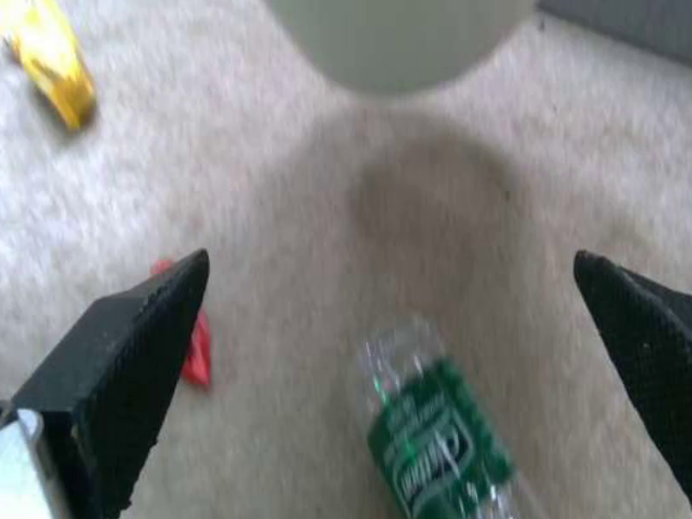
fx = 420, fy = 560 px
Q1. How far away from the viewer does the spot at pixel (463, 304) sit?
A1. Approx. 0.310 m.

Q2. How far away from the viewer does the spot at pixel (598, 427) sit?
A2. Approx. 0.263 m.

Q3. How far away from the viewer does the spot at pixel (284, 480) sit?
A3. Approx. 0.259 m.

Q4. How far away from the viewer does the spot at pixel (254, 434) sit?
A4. Approx. 0.272 m.

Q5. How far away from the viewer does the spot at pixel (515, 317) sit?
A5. Approx. 0.304 m.

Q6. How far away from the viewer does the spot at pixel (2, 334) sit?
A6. Approx. 0.312 m.

